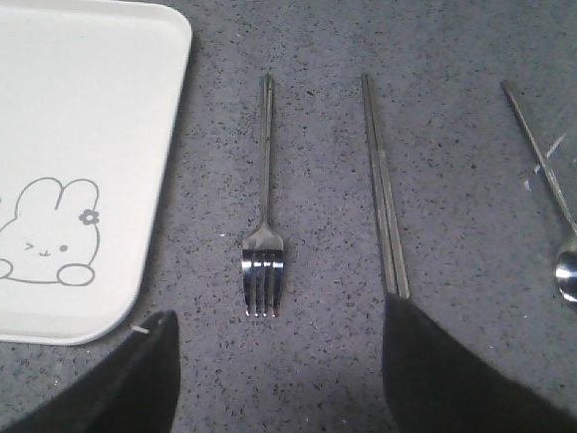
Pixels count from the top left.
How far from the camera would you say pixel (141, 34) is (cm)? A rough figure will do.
38

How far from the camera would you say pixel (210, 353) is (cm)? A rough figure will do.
26

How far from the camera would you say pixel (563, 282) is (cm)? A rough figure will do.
30

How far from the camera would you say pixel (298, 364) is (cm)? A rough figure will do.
27

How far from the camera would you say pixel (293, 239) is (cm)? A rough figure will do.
30

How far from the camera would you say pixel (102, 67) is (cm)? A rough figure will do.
36

